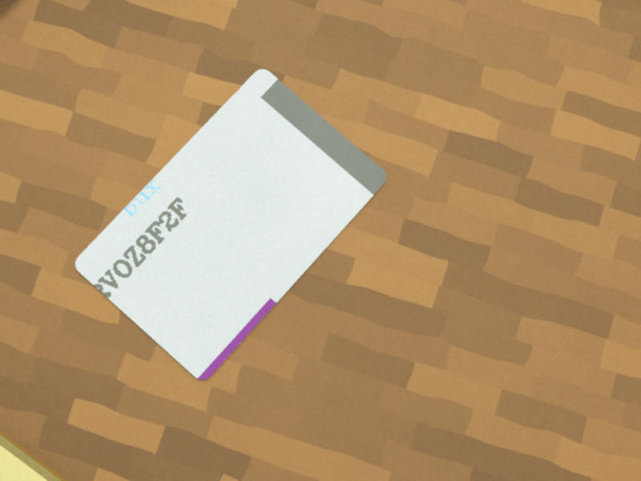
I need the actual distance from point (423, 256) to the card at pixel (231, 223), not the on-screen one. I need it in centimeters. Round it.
6 cm

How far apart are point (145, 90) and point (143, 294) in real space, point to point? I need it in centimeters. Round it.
6 cm

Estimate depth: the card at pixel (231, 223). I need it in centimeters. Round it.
31 cm

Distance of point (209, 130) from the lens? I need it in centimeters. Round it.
32 cm

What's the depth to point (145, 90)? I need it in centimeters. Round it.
32 cm

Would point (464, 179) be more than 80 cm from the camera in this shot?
nope

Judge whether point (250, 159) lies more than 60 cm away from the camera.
nope

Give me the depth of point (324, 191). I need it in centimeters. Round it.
32 cm

